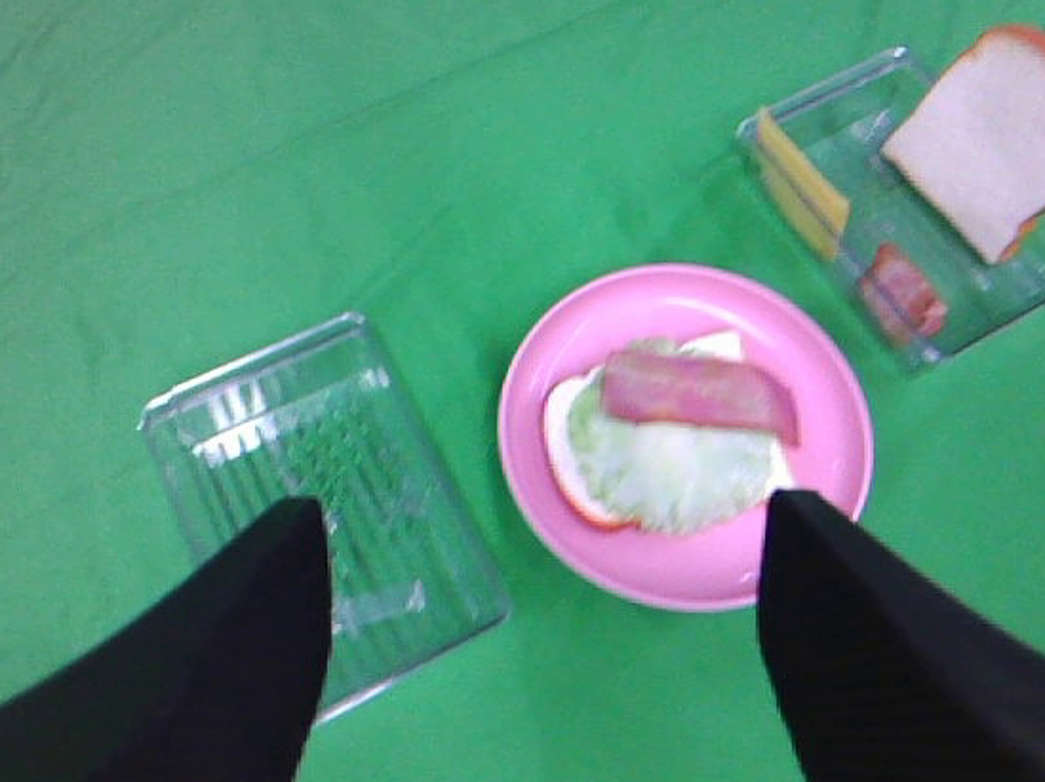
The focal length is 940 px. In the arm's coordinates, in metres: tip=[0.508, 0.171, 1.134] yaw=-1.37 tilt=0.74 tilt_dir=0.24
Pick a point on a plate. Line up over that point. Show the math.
Plate: pixel (707, 571)
Spot straight below the gripper: (547, 657)
Offset right in the image ≈ 0.081 m
Offset up in the image ≈ 0.041 m
Image right, in the arm's axes = (cos(yaw), sin(yaw)) = (cos(-1.37), sin(-1.37)) = (0.199, -0.980)
Image up, in the arm's axes = (-sin(yaw), cos(yaw)) = (0.980, 0.199)
Move = offset right × image right + offset up × image up = 0.081 × (0.199, -0.980) + 0.041 × (0.980, 0.199) = (0.056, -0.071) m
New position = tip + move = (0.508, 0.171) + (0.056, -0.071) = (0.564, 0.100) m
Length of the move = √(0.056² + (-0.071)²) = 0.090 m
Lined up before the move (within 0.02 m)? 0.090 ≥ 0.02, so no
